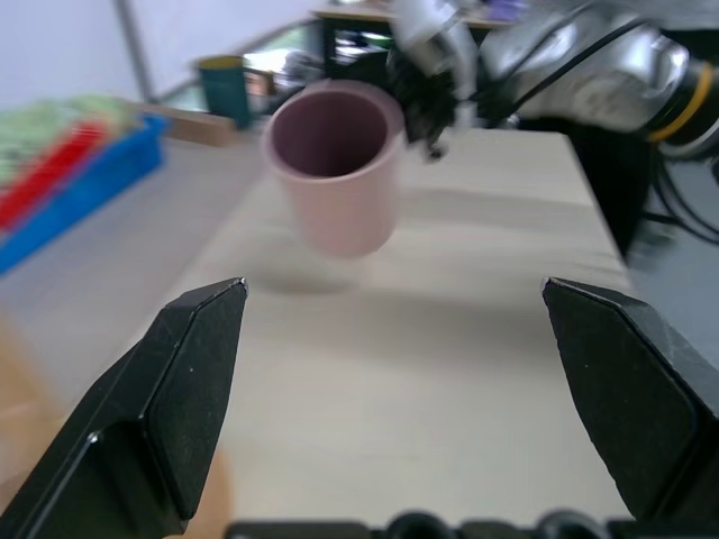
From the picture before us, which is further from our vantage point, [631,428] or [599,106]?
[599,106]

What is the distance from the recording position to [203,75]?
0.723 m

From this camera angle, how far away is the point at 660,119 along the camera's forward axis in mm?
315

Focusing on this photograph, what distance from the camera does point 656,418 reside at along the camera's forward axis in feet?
0.213

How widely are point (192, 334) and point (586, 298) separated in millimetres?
73

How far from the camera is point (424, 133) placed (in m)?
0.317

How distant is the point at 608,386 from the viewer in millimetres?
77

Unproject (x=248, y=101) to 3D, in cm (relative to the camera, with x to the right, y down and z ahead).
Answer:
(-18.2, -27.8, 72.2)

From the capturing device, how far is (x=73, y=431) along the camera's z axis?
0.185 ft

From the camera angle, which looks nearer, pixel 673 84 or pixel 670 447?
pixel 670 447

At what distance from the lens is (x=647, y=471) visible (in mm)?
66

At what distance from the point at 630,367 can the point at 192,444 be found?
7.1 cm

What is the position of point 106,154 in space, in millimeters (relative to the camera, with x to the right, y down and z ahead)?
(-315, -145, 544)

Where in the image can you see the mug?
(338, 168)

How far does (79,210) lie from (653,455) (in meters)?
0.609

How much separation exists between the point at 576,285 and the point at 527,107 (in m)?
0.277

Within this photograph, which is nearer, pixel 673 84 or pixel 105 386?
pixel 105 386

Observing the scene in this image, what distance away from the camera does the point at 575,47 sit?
0.300 meters
